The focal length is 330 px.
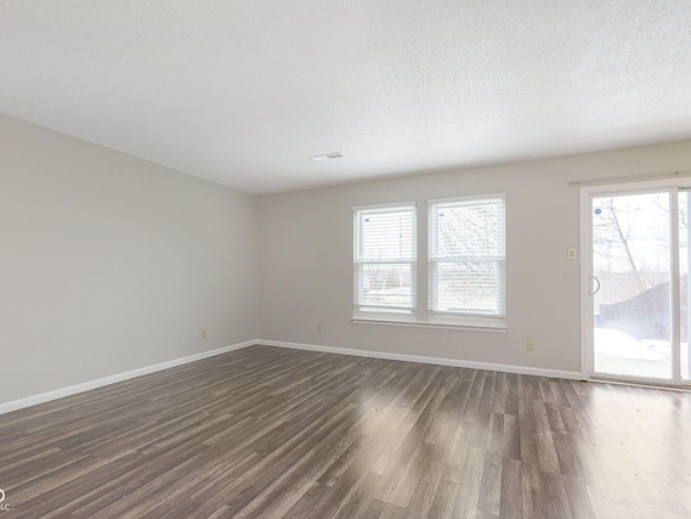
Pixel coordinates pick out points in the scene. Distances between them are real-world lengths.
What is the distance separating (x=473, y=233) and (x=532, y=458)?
2903 millimetres

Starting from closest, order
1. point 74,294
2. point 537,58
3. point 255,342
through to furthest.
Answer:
point 537,58 < point 74,294 < point 255,342

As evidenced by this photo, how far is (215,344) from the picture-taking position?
524 cm

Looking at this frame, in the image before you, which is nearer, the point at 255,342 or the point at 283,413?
the point at 283,413

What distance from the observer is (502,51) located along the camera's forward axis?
2.11m

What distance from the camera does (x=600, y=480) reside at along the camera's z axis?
2.00 m

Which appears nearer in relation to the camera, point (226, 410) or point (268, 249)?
point (226, 410)

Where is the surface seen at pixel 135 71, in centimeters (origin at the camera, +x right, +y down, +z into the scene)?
(-150, -134, 236)

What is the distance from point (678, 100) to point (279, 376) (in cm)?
474

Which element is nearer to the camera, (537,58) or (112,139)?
(537,58)

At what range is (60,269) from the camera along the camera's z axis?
343cm

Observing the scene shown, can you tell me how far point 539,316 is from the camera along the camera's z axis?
409 cm

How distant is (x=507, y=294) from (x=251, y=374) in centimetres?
344

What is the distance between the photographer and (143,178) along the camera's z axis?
4269 mm

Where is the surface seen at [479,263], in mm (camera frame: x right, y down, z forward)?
(1824, 51, 4459)

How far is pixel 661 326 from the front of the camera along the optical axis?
365 cm

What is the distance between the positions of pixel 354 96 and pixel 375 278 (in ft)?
9.85

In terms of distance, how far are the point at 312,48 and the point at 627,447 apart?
3.54m

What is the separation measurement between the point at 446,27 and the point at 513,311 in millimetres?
3461

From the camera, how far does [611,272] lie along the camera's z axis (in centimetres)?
387

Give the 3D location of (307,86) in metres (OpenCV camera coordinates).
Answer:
(-0.29, -1.33, 2.54)

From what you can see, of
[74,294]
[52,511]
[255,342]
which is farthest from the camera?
[255,342]

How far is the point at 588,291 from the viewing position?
389cm
